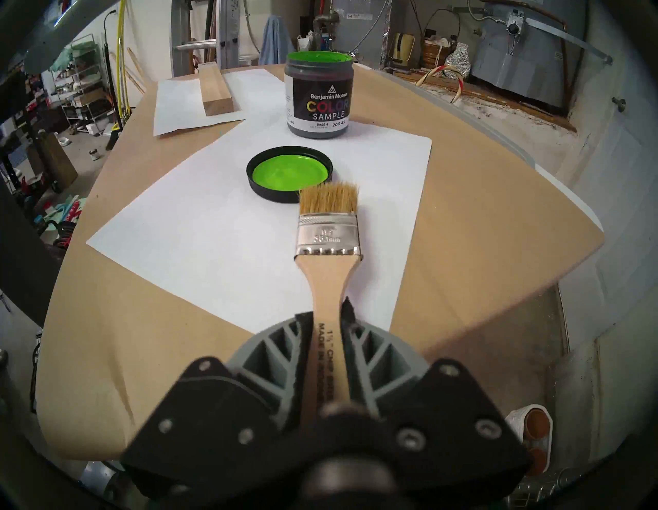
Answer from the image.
- what depth is the spot at pixel (113, 74) at
(in metres) Round it.
- Around 1.7 metres.
- what is distance of the spot at pixel (329, 51) to the camera
(in metres) Round it.
- Around 1.4 metres.
- Quick one: depth of the spot at pixel (492, 125), in metres? Round it.
- Around 1.2 metres.
- Need depth of the spot at pixel (97, 135) from the camera. (in metres) Round it.
- Around 2.2 metres.
- For the log: distance between the spot at pixel (173, 148) and the spot at pixel (492, 125), in metres? Round it.
- Around 1.5 metres.
- how far is the spot at pixel (329, 51) from the spot at pixel (113, 74) in real life
(in metres) Round it.
- Around 2.0 metres.
- Which is the more distant of the spot at pixel (332, 201) and the spot at pixel (173, 148)?
- The spot at pixel (173, 148).
- Can you tell if the spot at pixel (286, 257) is more than 0.2 metres away from the camera? Answer yes or no.
- No.
